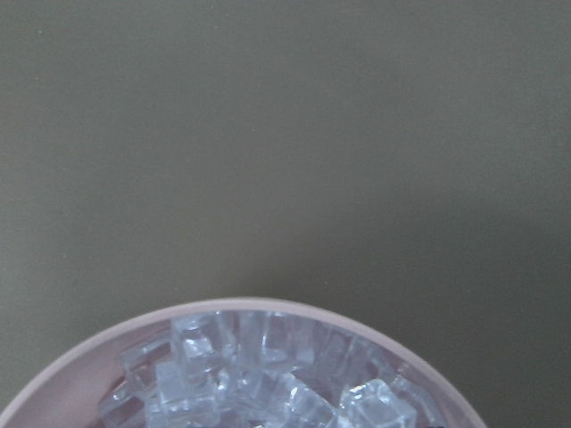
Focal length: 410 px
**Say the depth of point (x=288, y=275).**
That's 23.2 cm.

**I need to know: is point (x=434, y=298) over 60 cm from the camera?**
No

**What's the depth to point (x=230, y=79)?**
The depth is 22.7 cm.

